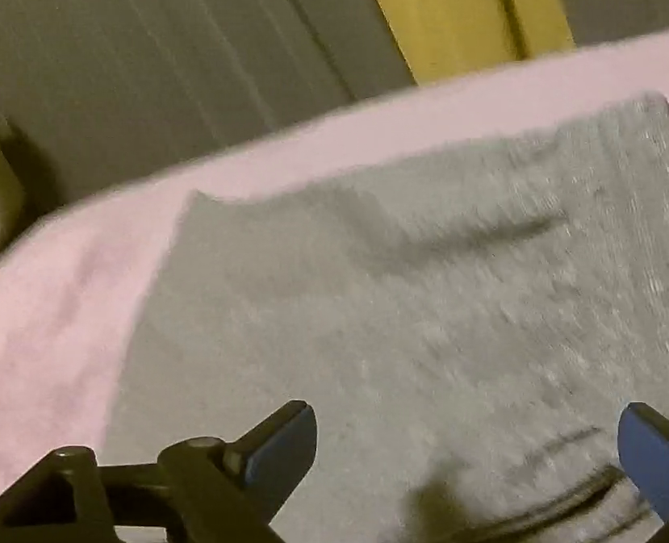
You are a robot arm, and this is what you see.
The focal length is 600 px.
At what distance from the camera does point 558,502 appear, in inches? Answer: 6.9 in.
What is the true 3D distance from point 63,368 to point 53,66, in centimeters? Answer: 128.9 cm.
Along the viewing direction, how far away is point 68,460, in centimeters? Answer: 8.9 cm.
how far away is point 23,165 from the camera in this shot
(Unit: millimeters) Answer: 1798 mm.
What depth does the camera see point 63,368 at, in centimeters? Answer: 48.7 cm.
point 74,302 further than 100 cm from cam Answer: No.
